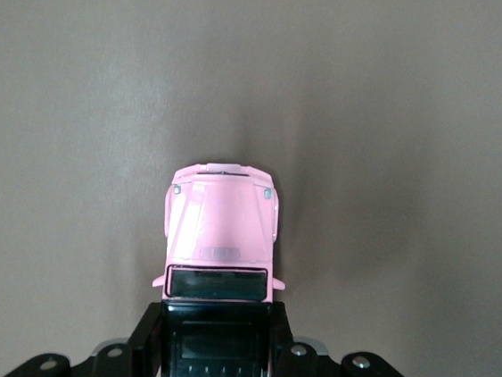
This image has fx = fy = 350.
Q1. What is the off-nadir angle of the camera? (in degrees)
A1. 8°

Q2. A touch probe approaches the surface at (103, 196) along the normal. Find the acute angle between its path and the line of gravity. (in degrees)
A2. 0°

